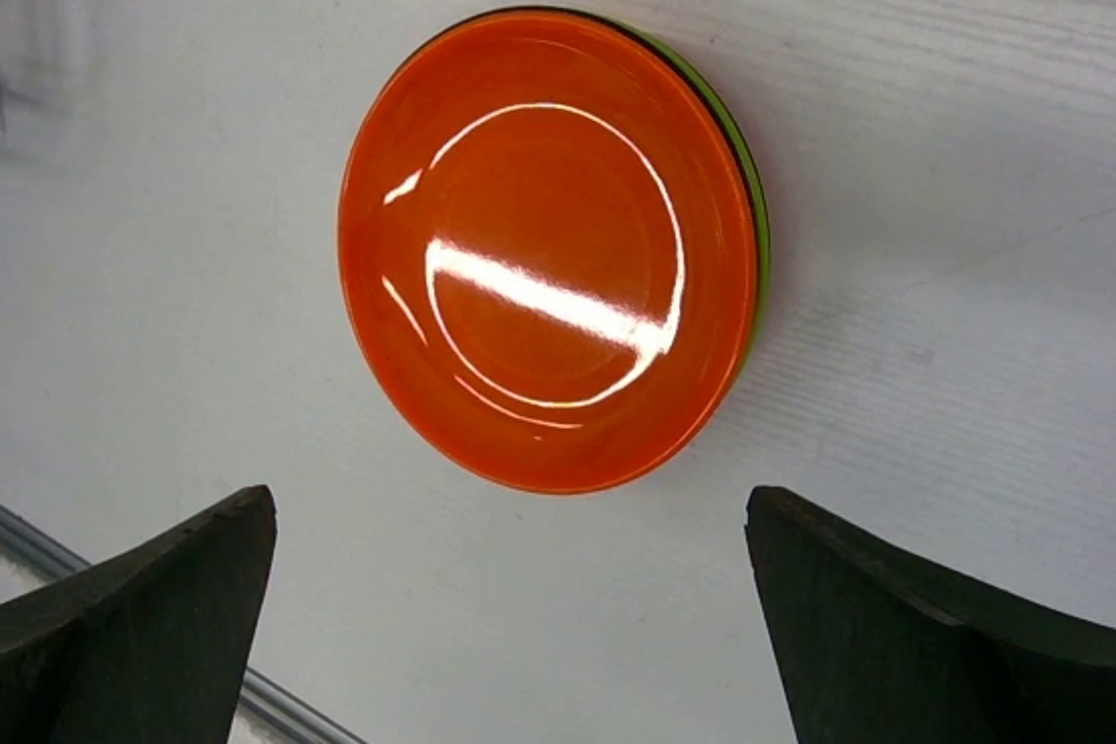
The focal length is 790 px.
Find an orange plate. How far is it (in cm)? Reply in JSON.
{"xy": [549, 242], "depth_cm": 26.5}
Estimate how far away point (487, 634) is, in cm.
35.6
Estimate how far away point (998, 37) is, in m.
0.206
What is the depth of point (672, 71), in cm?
22.2
